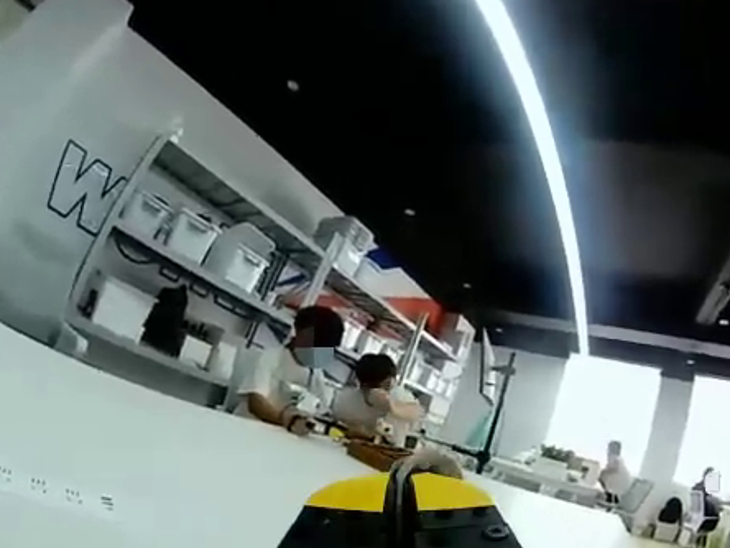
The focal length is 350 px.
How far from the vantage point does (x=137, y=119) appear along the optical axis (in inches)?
77.11

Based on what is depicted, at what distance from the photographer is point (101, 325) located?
5.073ft

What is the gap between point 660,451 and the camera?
3.27 meters

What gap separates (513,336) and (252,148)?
4.86 metres

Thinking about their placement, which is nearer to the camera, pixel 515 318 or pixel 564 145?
pixel 564 145

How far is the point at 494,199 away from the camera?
286.8 centimetres

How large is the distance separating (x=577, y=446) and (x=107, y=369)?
5.86 m

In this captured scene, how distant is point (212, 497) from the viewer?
0.37 m

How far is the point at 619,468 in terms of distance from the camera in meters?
2.50

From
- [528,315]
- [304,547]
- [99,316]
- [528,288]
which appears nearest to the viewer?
[304,547]

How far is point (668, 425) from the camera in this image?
340.7cm

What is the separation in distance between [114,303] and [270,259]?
146.2 centimetres

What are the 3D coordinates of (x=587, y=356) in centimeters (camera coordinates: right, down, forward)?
(344.4, 119.3, 447.5)

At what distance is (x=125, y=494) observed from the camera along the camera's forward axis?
26.5 centimetres

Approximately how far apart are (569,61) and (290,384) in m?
2.32

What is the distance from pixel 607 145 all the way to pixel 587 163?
0.822 ft

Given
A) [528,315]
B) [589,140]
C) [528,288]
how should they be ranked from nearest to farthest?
1. [589,140]
2. [528,288]
3. [528,315]

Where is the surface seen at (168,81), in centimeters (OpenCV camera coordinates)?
(-154.7, -154.3, 209.2)

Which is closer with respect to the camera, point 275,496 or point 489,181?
point 275,496

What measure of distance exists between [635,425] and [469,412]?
2.79m

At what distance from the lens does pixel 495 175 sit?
2605mm

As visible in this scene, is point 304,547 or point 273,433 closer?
point 304,547

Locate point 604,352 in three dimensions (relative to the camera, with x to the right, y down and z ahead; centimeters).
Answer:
(386.2, 117.8, 455.2)
